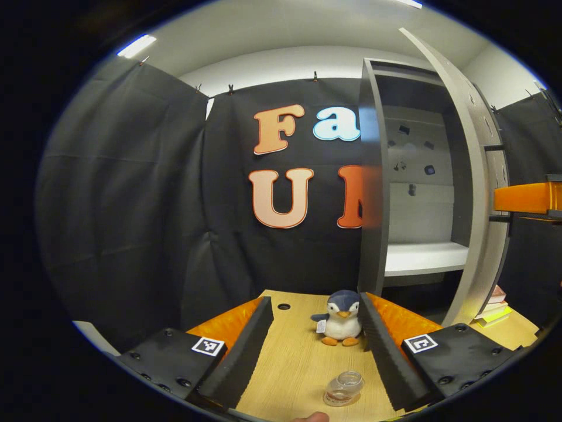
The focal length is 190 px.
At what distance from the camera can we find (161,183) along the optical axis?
78.5 centimetres

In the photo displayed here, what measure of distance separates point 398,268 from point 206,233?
37.43 inches

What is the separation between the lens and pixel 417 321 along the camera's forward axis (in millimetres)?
73

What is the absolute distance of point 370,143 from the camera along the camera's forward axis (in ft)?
1.515

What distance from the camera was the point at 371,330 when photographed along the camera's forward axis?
90 mm

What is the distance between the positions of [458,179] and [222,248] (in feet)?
3.915

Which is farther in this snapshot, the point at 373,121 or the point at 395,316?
the point at 373,121

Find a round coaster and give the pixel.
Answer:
(340,401)

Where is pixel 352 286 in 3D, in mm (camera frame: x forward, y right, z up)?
(846, 350, -440)

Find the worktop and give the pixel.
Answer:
(295,358)

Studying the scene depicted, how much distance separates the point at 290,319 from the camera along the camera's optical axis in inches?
26.23

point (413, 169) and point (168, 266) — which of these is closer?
point (413, 169)

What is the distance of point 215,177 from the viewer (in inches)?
39.90

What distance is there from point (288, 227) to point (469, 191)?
812 mm

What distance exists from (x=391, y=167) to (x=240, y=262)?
0.926 m

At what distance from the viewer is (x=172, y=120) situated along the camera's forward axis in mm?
816

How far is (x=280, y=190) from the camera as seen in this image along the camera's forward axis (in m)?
0.932

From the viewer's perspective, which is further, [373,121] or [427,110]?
[427,110]

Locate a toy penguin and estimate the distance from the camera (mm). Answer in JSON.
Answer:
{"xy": [342, 317], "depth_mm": 460}

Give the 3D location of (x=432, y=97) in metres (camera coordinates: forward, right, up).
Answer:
(0.373, 0.494, 0.470)
